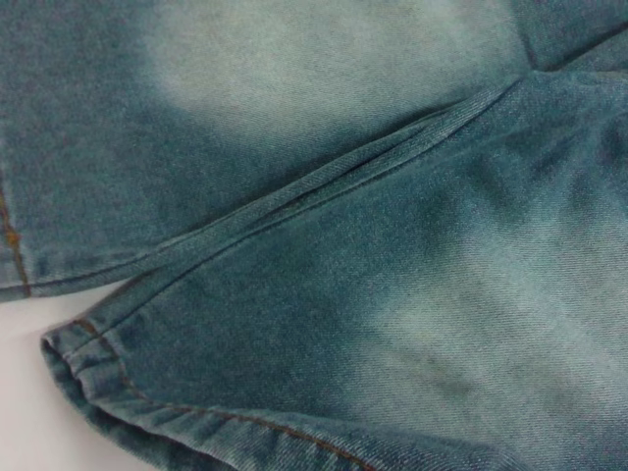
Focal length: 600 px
<question>From where this photo was taken, how far away is the spot at pixel (x=348, y=312)? Measure in millimeters. Return JSON.</question>
<answer>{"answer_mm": 258}</answer>
<question>From where this photo was taken, how far away is the spot at pixel (x=289, y=104)? Measure in millimeters. Return JSON.</question>
<answer>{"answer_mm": 277}</answer>
<question>From where this photo was taken, how far away is the spot at pixel (x=442, y=197)? Measure in millimeters. Return JSON.</question>
<answer>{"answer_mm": 277}</answer>
<question>From where this photo was taken, how far away is the spot at pixel (x=181, y=323)? Measure in millimeters. Return JSON.</question>
<answer>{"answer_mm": 250}</answer>
<question>From where this photo was taken, how far away is the spot at pixel (x=355, y=75)? Measure in millimeters. Return JSON.</question>
<answer>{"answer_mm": 285}</answer>
